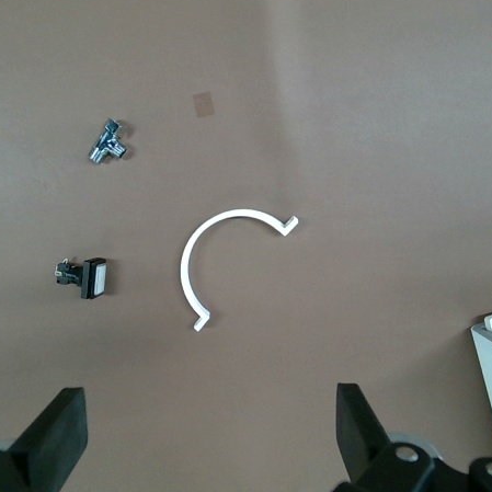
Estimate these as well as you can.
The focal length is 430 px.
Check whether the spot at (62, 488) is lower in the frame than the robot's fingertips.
yes
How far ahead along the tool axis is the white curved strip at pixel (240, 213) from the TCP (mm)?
406 mm
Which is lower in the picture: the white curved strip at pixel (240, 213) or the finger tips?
the finger tips
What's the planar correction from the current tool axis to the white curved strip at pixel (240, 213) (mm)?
10 mm right, 54 mm up
